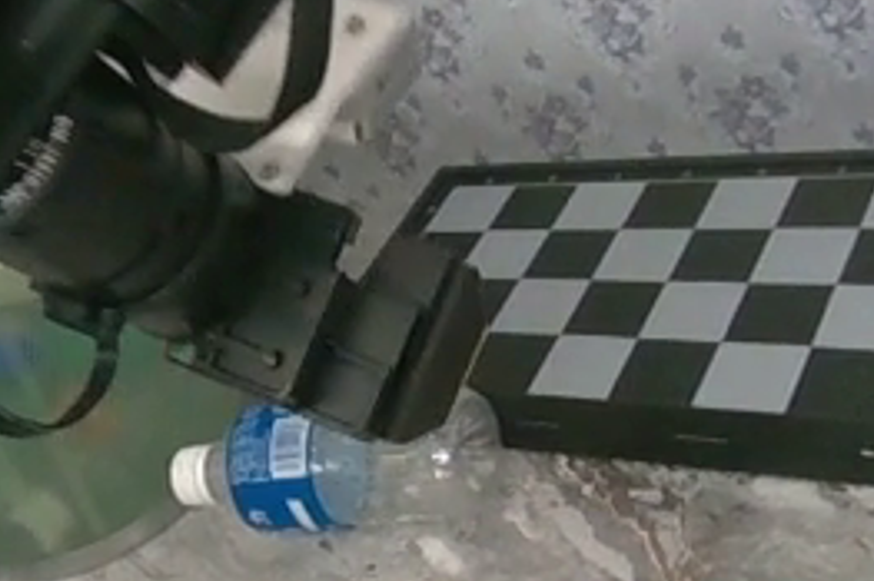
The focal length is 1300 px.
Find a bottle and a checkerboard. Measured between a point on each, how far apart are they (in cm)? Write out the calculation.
Bottle: pixel (284, 469), depth ≈ 59.9 cm
Checkerboard: pixel (815, 310), depth ≈ 56.0 cm
Difference across the image ≈ 24.2 cm
Depth difference = 59.9 − 56.0 = 3.9 cm
Straight-line distance = √(difference across the image² + depth difference²) = √(24.2² + 3.9²) = 24.5 cm
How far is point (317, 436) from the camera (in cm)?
59.9
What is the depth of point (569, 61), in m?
0.731
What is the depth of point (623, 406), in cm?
56.5
